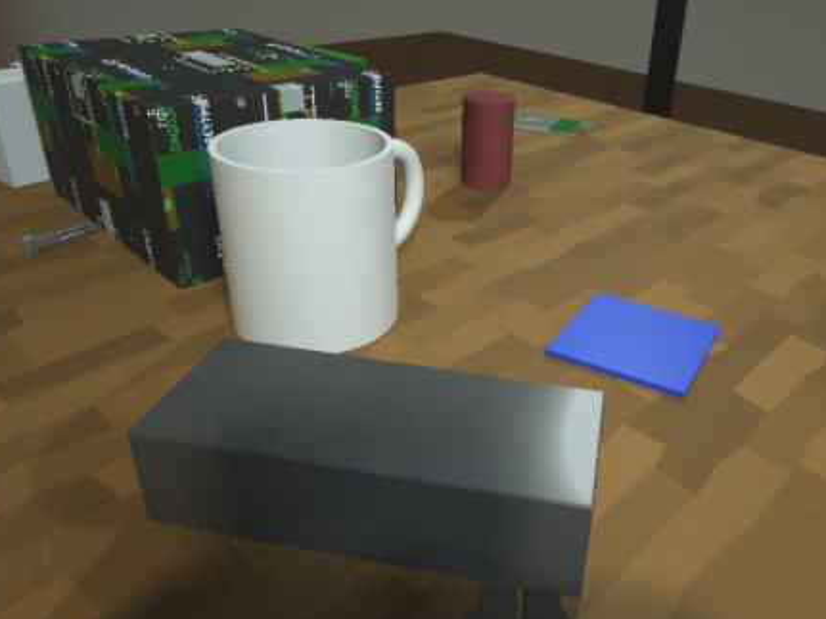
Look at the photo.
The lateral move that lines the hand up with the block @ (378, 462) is 40 millimeters to the left.
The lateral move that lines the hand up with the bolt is 254 millimeters to the left.
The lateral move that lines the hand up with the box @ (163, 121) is 160 millimeters to the left.
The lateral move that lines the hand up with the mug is 83 millimeters to the left.
